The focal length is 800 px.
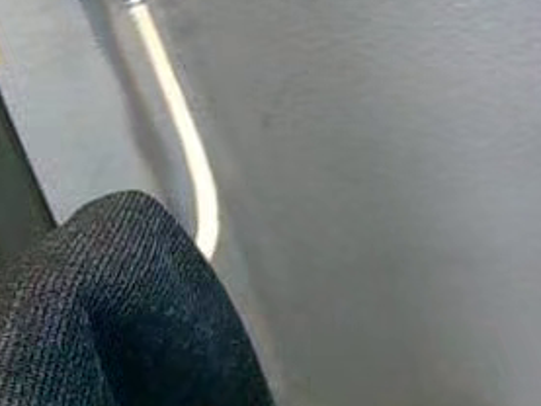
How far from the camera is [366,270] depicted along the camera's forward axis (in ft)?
2.484

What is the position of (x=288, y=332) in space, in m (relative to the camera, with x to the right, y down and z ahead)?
(0.019, 0.133, 0.828)

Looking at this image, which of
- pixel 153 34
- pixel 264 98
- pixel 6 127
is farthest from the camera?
pixel 264 98

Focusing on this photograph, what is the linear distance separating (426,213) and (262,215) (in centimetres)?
17.3

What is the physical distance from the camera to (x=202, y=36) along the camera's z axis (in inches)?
29.84

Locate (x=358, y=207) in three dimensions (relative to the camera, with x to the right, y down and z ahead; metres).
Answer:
(0.082, 0.004, 0.737)

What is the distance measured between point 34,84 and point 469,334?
1.445 ft

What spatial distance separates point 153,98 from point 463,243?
0.320m

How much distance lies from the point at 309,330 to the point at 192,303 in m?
0.722

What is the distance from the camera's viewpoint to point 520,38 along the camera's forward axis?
601mm

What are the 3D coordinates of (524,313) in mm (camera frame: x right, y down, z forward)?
(217, 94, 686)

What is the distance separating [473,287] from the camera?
0.703m

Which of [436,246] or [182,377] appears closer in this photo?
[182,377]

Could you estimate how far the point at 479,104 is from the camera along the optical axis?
2.095 feet

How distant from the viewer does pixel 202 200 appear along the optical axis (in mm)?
611

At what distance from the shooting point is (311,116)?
2.392 ft

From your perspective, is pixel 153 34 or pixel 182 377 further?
pixel 153 34

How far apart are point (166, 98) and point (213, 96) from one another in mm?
141

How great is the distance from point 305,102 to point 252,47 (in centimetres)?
7.2

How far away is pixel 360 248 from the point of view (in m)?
0.751

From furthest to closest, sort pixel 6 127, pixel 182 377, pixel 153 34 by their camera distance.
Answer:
pixel 153 34
pixel 6 127
pixel 182 377

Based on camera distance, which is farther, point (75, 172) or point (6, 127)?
point (75, 172)

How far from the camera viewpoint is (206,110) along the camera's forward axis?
0.792 metres
